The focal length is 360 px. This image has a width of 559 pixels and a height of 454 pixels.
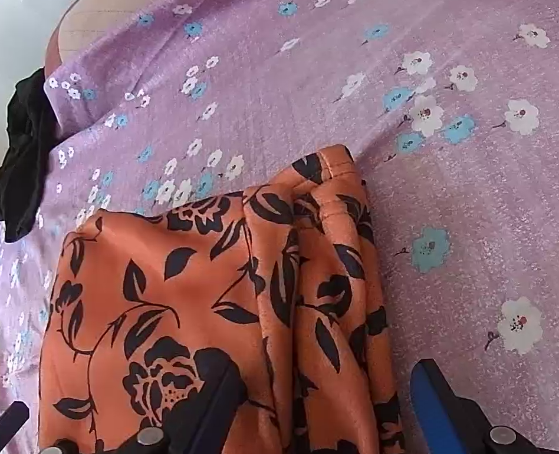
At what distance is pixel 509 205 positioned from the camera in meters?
0.147

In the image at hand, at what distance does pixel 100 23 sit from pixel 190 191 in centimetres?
39.6

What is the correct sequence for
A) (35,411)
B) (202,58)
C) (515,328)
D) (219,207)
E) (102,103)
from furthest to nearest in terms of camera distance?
1. (102,103)
2. (202,58)
3. (35,411)
4. (219,207)
5. (515,328)

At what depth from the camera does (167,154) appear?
348 millimetres

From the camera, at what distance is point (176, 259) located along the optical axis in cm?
18.6

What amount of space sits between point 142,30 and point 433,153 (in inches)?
18.09

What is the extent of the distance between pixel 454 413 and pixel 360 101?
0.209 meters

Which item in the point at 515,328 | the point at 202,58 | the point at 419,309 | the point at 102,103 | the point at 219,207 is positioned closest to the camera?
the point at 515,328

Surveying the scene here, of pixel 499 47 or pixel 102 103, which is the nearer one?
pixel 499 47

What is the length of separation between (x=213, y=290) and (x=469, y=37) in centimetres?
23.9

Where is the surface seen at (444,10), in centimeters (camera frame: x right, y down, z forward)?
(12.9, -18.5, 23.9)

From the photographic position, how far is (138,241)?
0.205 m

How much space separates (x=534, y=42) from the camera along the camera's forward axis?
0.589 feet

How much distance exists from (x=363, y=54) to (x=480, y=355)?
23.7cm

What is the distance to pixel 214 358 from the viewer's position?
135mm

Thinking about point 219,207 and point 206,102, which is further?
point 206,102

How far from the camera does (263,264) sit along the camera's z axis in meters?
0.145

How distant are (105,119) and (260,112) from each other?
0.313 m

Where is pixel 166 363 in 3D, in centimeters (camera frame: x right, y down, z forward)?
(-5.1, 5.8, 14.6)

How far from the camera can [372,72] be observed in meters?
0.245

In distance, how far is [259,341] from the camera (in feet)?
0.429

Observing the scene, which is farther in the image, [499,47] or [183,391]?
[499,47]

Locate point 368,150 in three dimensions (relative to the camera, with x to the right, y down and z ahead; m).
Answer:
(0.052, -0.047, 0.210)
